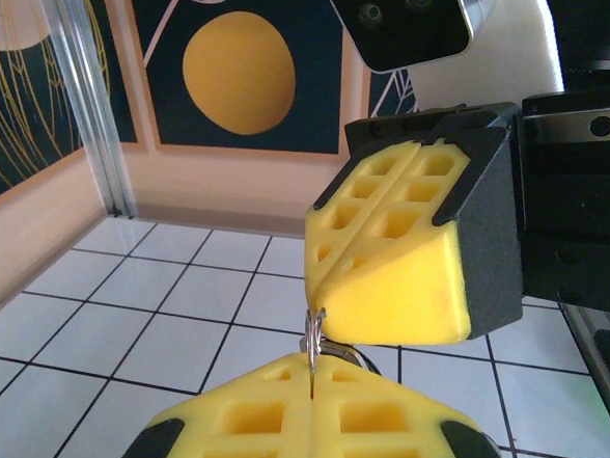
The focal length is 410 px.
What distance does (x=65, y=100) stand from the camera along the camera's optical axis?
640 millimetres

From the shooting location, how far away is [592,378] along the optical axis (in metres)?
0.43

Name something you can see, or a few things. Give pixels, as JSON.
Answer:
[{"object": "keyring", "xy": [313, 337]}]

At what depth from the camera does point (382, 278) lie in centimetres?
10.0

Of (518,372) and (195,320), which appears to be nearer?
(518,372)

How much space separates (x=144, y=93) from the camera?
2.168 ft

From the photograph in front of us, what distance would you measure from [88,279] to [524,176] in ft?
1.90

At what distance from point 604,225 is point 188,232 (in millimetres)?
613

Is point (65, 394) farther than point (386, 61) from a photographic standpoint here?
Yes

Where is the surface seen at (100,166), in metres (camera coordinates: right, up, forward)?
(-0.361, 0.110, 0.717)

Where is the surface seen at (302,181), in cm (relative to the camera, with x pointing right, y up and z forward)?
(-0.4, 8.1, 69.3)

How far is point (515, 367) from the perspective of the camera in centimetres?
44.2

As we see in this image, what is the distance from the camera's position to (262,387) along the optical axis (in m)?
0.07

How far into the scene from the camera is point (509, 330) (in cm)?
48.5

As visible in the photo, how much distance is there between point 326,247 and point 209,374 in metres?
0.37

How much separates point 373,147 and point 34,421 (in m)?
0.43

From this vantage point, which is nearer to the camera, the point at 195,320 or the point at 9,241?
the point at 195,320

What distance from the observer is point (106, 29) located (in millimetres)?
614
